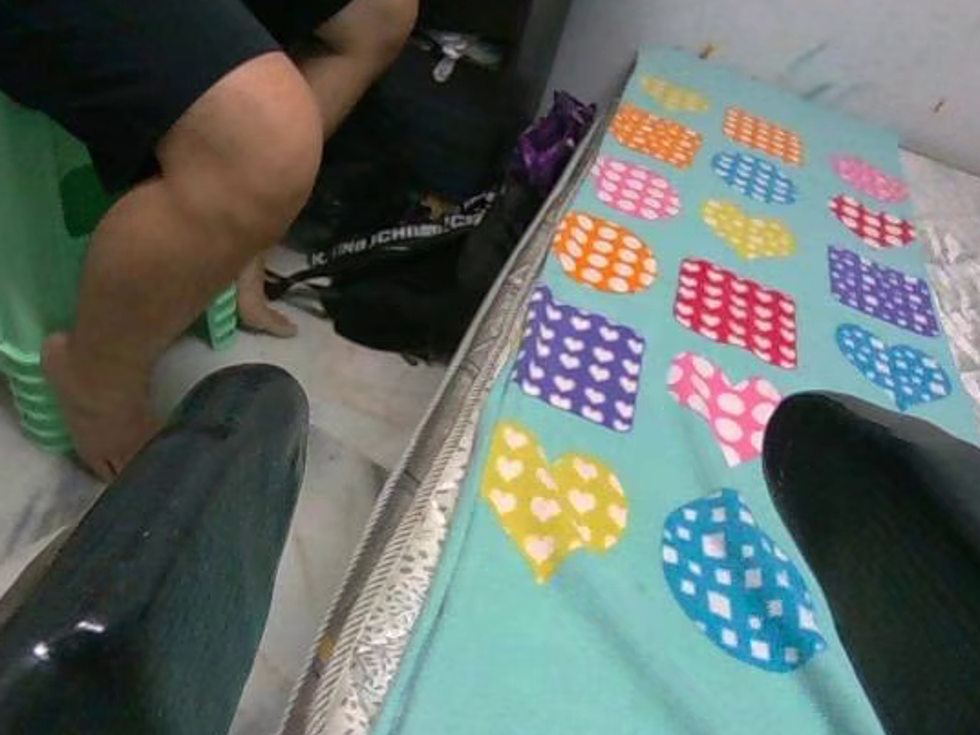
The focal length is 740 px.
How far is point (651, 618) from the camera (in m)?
0.488
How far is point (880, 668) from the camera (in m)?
0.079
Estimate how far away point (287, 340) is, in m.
1.190
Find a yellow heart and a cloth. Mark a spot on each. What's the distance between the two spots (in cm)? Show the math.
Yellow heart: at (554, 511), depth ≈ 53.3 cm
Cloth: at (105, 28), depth ≈ 56.1 cm
Gap across the image ≈ 49.5 cm
Depth gap = 56.1 - 53.3 = 2.8 cm
Straight-line distance = sqrt(gap across the image^2 + depth gap^2) = sqrt(49.5^2 + 2.8^2) = 49.6 cm
